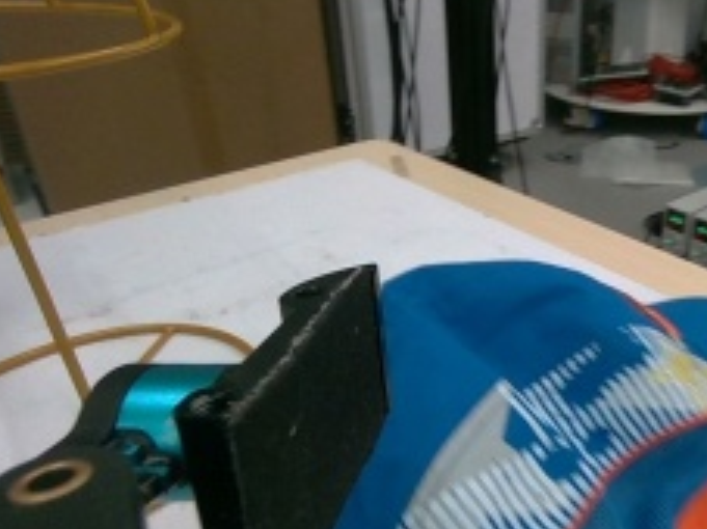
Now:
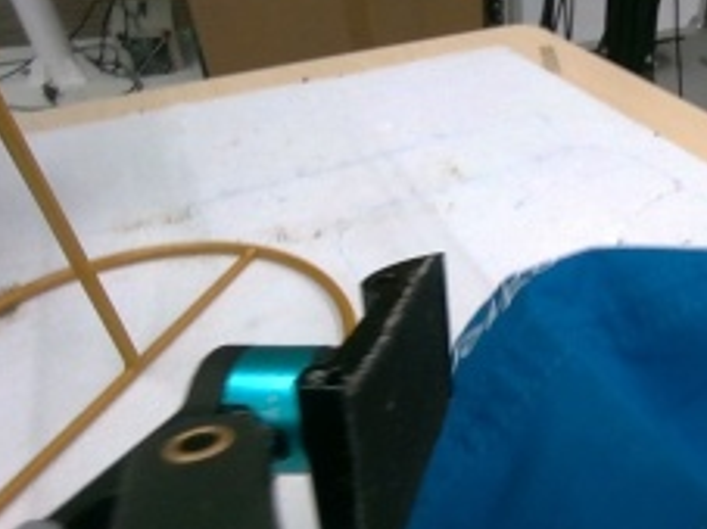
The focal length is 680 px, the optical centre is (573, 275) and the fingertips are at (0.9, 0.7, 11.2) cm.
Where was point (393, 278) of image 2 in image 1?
[315, 291]
